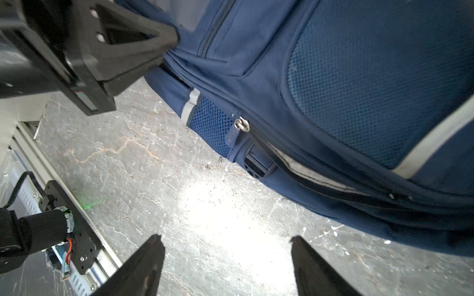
In the wrist-mounted camera's frame, is an up or a down shift needed to point at the navy backpack at pixel (325, 91)? up
How far in front of the tool tip does the white reflective strip at pixel (415, 160) sit along the gripper's pointing direction, ignoring sideways offset in inches? approximately 0.9 inches
After going 3 inches forward, am I still short of the navy backpack at pixel (325, 91)? no
Left or right of the gripper: the navy backpack at pixel (325, 91)? right
Give me the side offset to the white reflective strip at pixel (415, 160), measured from the fingertips. Use inches. 4.3 inches to the right
